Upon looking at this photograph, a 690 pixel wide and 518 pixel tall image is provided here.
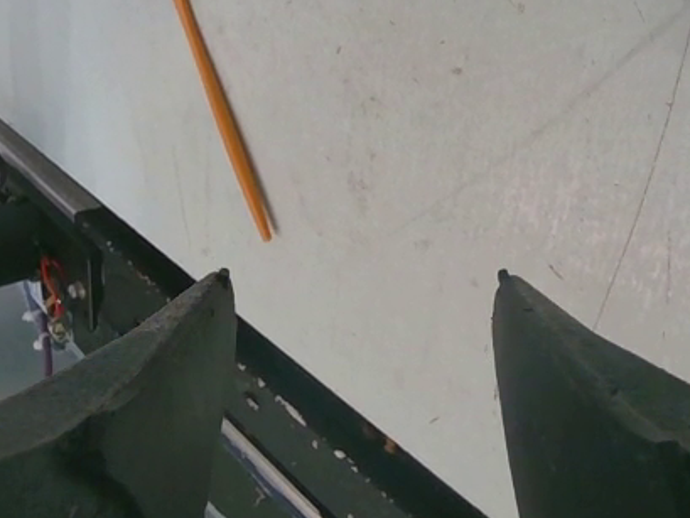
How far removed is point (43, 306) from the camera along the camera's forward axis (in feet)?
2.060

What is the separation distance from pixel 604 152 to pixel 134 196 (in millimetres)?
322

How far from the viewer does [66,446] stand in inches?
2.71

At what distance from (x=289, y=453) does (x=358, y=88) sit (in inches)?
8.07

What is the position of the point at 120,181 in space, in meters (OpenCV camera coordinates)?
(-0.143, -0.050, 0.467)

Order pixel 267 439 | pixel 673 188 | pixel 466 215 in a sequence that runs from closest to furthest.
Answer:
pixel 673 188 < pixel 466 215 < pixel 267 439

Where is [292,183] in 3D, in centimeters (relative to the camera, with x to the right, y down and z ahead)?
(-2.4, -3.5, 33.3)

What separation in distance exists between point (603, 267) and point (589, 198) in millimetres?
22

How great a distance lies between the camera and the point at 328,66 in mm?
295

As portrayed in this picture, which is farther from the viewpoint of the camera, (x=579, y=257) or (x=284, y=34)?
(x=284, y=34)

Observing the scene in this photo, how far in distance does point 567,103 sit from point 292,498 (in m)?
0.274

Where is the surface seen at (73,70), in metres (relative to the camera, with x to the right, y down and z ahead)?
(-0.179, -0.125, 0.476)

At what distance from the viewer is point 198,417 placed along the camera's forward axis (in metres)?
0.117

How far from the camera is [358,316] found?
324 millimetres

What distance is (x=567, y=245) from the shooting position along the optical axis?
0.234 m

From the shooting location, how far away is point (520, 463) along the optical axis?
12.4 cm

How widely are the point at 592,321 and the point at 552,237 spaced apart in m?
0.030

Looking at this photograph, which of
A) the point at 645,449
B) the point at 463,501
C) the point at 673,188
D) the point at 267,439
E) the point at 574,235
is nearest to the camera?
the point at 645,449

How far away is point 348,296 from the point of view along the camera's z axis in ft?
1.067

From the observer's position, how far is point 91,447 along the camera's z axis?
73 mm

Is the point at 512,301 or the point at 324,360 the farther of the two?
the point at 324,360

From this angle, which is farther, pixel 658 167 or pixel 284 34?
pixel 284 34

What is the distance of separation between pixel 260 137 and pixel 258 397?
0.480ft
